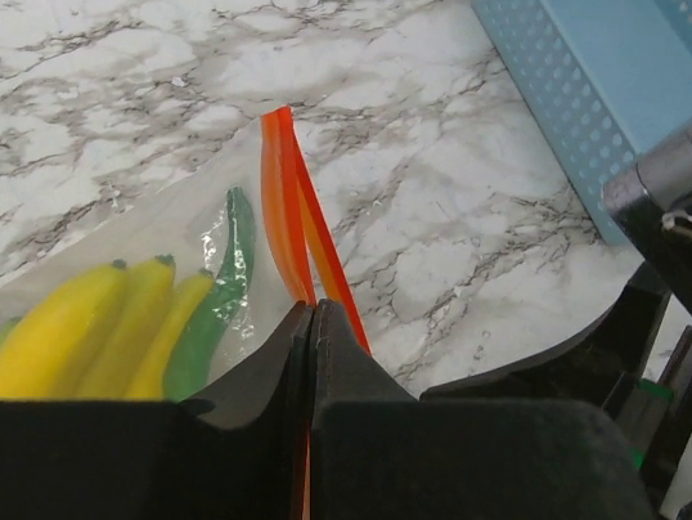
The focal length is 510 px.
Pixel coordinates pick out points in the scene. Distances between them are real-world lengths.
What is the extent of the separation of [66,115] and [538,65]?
380mm

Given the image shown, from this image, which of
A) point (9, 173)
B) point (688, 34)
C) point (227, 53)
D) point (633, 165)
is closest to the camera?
point (633, 165)

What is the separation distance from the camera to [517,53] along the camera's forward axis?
1.410 feet

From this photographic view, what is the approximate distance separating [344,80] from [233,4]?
0.126 metres

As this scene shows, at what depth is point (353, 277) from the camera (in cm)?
37.0

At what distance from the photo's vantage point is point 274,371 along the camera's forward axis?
91 millimetres

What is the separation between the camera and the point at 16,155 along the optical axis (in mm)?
371

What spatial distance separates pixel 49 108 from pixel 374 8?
29.5 centimetres

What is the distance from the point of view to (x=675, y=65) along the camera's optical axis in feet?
1.567

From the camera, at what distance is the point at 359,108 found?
1.385 ft

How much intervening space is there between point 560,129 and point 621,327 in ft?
0.960

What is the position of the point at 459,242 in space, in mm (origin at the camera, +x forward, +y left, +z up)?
(390, -88, 14)

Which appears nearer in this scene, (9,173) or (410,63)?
(9,173)

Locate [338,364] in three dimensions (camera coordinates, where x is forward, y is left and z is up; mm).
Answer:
(94, 1, -19)

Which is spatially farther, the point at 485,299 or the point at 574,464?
the point at 485,299

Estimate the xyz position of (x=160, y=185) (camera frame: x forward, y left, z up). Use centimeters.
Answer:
(37.7, 14.0, 5.6)

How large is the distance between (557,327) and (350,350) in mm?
317

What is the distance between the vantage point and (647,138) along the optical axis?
1.454 feet

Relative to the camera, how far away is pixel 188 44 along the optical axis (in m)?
0.425

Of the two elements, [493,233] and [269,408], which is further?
[493,233]

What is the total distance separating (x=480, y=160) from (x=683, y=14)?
10.71 inches

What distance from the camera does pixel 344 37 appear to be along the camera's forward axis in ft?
1.464

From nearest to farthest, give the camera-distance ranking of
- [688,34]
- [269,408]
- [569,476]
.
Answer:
[569,476] → [269,408] → [688,34]
